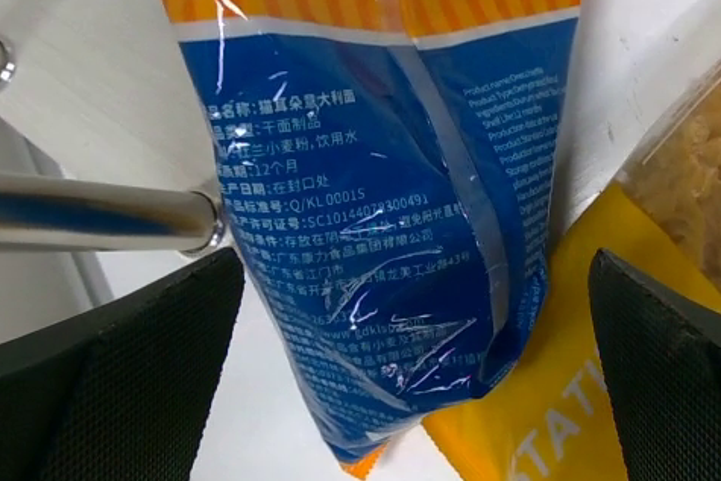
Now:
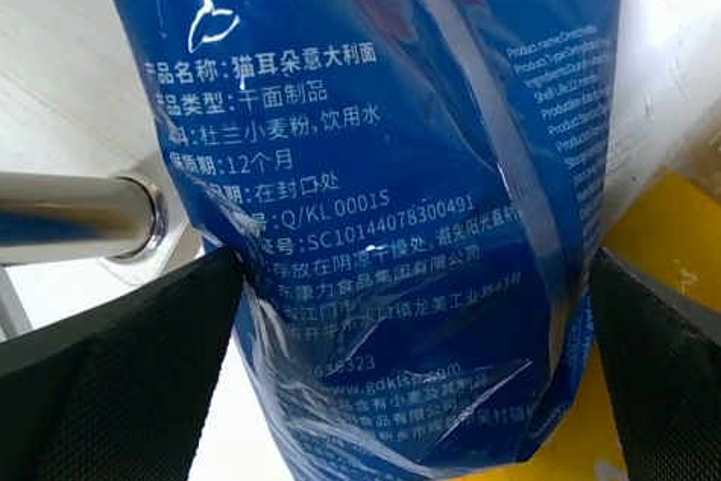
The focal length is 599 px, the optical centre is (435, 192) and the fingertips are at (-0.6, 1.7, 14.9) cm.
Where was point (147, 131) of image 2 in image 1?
[210, 156]
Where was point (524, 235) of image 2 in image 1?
[468, 224]
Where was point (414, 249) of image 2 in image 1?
[383, 229]
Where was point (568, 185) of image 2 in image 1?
[508, 189]
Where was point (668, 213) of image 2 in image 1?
[606, 214]
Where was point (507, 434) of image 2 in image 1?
[464, 375]
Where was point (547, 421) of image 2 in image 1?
[499, 371]
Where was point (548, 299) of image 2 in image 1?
[488, 272]
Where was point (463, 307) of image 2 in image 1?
[424, 275]
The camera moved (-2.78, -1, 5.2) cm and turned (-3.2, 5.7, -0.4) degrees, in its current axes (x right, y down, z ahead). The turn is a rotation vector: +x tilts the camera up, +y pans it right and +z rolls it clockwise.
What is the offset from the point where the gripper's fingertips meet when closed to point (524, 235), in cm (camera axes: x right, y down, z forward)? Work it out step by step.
In image 1: (468, 224)
Lens distortion: small
Without the rotation = (468, 224) rotated by (3.2, -5.7, 0.4) degrees = (408, 191)
Disparity in x = 408 − 524 = -116 px
Pixels from centre = 408 − 435 = -27 px
Depth = (focal length × move right − pixels from centre × move ahead) / disparity = (599 × (-2.78) − (-27) × 5.2) / (-116) = (-1665.22 − (-140.4)) / (-116) = -1524.82 / (-116) = 13.1 cm
Right of the camera = (x − centre x) × depth / focal length = (524 − 435) × 13.1 / 599 = 1.9 cm
Down from the camera = (y − centre y) × depth / focal length = (235 − 192) × 13.1 / 599 = 0.9 cm
Offset = (right, down, depth) − fingertips = (1.9, 0.9, 13.1) − (-0.6, 1.7, 14.9) = (2.5, -0.8, -1.8) cm
Would the fingertips close on that exact spot? maybe
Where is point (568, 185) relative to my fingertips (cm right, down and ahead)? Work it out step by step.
In image 1: (508, 189)
Lens distortion: small
Without the rotation = (508, 189) rotated by (3.2, -5.7, 0.4) degrees = (448, 156)
Disparity in x = 448 − 568 = -120 px
Pixels from centre = 448 − 435 = 13 px
Depth = (focal length × move right − pixels from centre × move ahead) / disparity = (599 × (-2.78) − 13 × 5.2) / (-120) = (-1665.22 − 67.6) / (-120) = -1732.82 / (-120) = 14.4 cm
Right of the camera = (x − centre x) × depth / focal length = (568 − 435) × 14.4 / 599 = 3.2 cm
Down from the camera = (y − centre y) × depth / focal length = (185 − 192) × 14.4 / 599 = -0.2 cm
Offset = (right, down, depth) − fingertips = (3.2, -0.2, 14.4) − (-0.6, 1.7, 14.9) = (3.8, -1.9, -0.5) cm
Would the fingertips close on that exact spot? maybe
